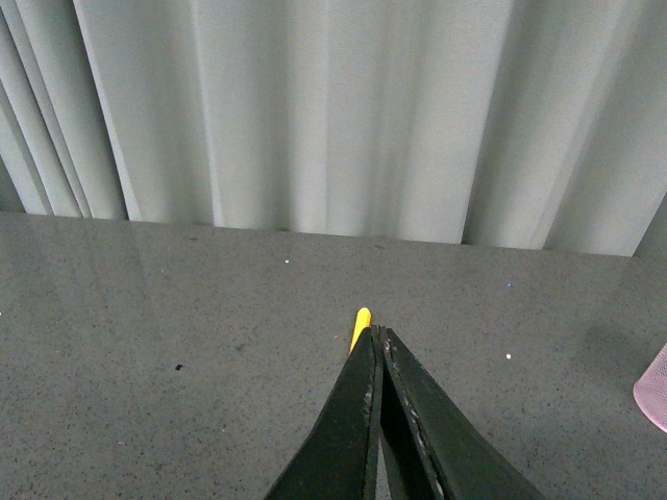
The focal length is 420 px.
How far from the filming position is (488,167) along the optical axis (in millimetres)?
611

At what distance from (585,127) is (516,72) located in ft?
0.396

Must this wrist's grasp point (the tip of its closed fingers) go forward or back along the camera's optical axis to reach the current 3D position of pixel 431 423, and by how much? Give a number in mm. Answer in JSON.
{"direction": "back", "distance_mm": 34}

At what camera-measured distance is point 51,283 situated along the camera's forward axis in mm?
523

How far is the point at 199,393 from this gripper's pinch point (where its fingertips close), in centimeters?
33.8

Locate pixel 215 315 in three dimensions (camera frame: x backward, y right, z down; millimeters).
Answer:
(-485, -138, 69)

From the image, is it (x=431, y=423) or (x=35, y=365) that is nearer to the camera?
(x=431, y=423)

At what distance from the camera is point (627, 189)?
59.3 centimetres

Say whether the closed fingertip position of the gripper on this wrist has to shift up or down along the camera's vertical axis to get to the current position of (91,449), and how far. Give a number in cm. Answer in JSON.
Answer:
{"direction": "down", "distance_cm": 13.9}

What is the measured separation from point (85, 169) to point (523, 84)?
634 millimetres

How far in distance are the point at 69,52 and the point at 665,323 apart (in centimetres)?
83.3

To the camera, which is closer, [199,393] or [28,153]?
[199,393]

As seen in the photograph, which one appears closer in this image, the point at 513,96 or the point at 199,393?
the point at 199,393

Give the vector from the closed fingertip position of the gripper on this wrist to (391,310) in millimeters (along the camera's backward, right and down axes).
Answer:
(-402, 61, 45)

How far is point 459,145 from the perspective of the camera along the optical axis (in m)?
0.553

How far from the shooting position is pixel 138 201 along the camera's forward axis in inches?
25.34

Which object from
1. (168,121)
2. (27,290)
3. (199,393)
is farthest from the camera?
(168,121)

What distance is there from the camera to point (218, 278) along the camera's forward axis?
1.790ft

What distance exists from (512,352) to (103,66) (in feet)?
1.981

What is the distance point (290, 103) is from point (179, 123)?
17.5cm

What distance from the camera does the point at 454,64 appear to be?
1.636 ft

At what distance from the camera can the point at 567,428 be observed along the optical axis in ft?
1.240

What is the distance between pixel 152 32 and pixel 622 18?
56.4cm

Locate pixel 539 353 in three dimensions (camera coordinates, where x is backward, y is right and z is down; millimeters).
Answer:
(-457, 228, 108)

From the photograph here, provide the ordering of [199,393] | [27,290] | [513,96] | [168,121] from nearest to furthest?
[199,393]
[27,290]
[513,96]
[168,121]

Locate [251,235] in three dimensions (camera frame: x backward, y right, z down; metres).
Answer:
(-0.639, -0.125, -0.031)

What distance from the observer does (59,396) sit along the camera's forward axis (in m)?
0.383
